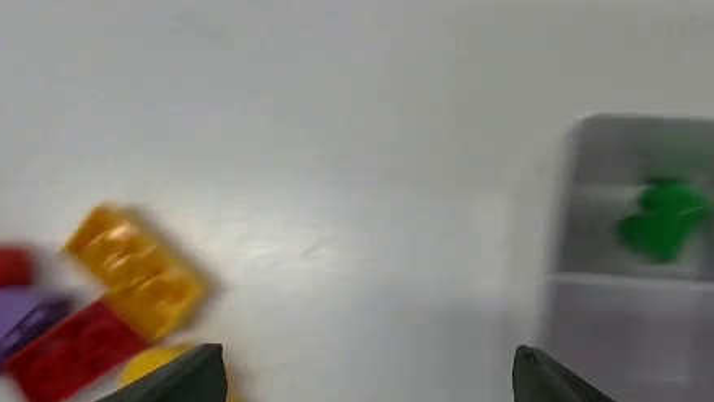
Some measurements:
**the dark green lego at pixel (x=675, y=210) how wide**
1.4 inches

**Depth reading at the dark green lego at pixel (x=675, y=210)?**
11.0 inches

